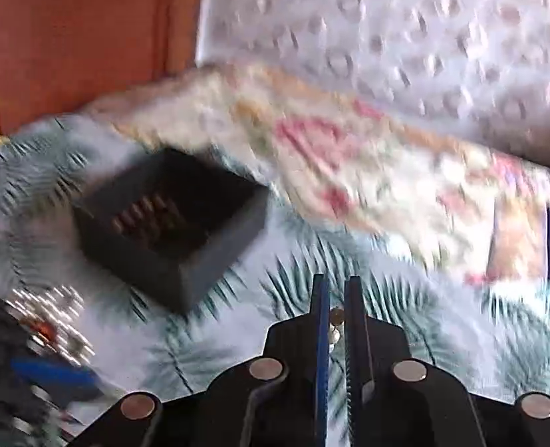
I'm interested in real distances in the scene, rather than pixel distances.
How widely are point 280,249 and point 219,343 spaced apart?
0.397ft

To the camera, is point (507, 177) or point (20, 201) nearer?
point (20, 201)

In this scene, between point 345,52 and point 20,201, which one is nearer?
point 20,201

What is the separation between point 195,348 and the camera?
0.296 metres

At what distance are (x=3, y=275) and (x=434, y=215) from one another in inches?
36.30

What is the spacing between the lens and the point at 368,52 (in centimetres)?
196.5

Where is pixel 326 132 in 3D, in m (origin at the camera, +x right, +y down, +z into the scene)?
(0.160, -0.286, 1.253)

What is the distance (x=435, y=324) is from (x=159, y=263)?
0.234 metres

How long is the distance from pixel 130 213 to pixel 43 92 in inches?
34.72

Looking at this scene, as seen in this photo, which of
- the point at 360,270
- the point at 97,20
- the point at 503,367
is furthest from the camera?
the point at 97,20

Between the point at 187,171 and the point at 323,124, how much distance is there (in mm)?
961

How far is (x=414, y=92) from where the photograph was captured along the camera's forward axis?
196.4 cm

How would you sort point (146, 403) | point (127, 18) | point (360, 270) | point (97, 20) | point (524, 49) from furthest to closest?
1. point (524, 49)
2. point (127, 18)
3. point (97, 20)
4. point (360, 270)
5. point (146, 403)

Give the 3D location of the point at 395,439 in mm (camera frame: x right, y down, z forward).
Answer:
(22, 44, 71)

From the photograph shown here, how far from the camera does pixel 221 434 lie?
0.067 meters

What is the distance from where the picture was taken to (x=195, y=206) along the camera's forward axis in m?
0.404

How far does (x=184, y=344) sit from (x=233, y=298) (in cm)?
6.2

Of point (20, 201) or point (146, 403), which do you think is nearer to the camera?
point (146, 403)

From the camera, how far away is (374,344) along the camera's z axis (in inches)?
3.60

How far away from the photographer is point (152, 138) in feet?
3.303

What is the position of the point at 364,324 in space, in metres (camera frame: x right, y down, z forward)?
(0.022, 0.025, 0.099)

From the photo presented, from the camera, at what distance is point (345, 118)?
134.1 centimetres

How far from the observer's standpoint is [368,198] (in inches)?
38.88
